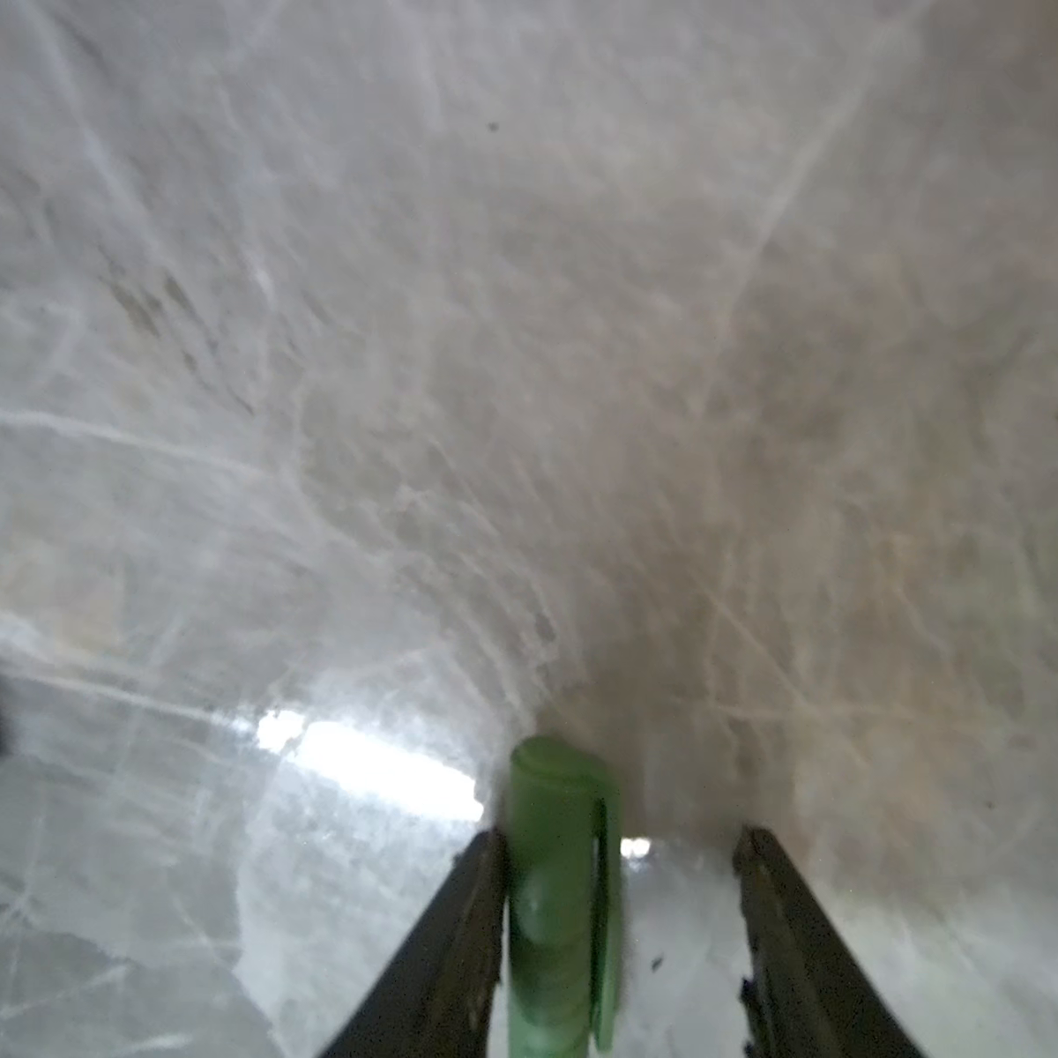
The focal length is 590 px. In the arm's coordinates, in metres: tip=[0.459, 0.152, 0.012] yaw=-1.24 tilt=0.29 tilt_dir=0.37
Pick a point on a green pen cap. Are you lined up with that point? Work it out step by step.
Green pen cap: at (562, 881)
Going straight down, the gripper lands at: (618, 866)
Offset right in the image ≈ -0.009 m
Offset up in the image ≈ 0.002 m
Image right, in the arm's axes = (cos(yaw), sin(yaw)) = (cos(-1.24), sin(-1.24)) = (0.325, -0.946)
Image up, in the arm's axes = (-sin(yaw), cos(yaw)) = (0.946, 0.325)
Move = offset right × image right + offset up × image up = -0.009 × (0.325, -0.946) + 0.002 × (0.946, 0.325) = (-0.001, 0.009) m
Target = tip + move = (0.459, 0.152) + (-0.001, 0.009) = (0.458, 0.161) m
Distance to move = √((-0.001)² + 0.009²) = 0.009 m
Lined up (within 0.02 m)? 0.009 < 0.02, so yes
